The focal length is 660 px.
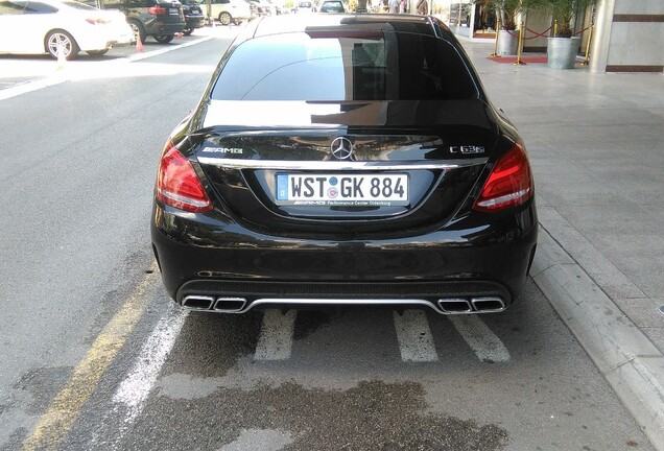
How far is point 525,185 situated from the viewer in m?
3.15

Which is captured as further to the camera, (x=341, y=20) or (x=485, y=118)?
(x=341, y=20)

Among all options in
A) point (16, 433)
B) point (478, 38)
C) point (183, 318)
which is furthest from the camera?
point (478, 38)

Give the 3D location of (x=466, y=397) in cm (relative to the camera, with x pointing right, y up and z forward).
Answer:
(63, -80, 309)

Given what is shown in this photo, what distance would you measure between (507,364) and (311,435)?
1146mm

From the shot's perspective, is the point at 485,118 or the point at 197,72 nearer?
the point at 485,118

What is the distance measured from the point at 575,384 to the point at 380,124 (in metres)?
1.56

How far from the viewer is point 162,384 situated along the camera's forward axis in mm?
3170

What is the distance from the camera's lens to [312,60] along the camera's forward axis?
3.79m

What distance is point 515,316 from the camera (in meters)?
3.86

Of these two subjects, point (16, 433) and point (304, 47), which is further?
point (304, 47)

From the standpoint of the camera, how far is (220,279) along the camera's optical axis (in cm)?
306

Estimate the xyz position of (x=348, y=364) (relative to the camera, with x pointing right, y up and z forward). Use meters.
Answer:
(0.08, -0.71, 3.37)

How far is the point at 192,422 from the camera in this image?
2896 mm

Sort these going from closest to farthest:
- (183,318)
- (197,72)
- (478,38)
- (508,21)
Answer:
(183,318), (197,72), (508,21), (478,38)

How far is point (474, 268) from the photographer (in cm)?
300

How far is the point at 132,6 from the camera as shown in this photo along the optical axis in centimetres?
2342

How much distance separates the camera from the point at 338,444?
276 cm

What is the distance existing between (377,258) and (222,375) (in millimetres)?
999

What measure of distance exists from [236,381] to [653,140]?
21.5 feet

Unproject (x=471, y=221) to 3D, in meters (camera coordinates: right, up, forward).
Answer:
(0.63, 0.02, 2.99)

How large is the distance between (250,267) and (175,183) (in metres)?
0.54

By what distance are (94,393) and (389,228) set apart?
1573 millimetres
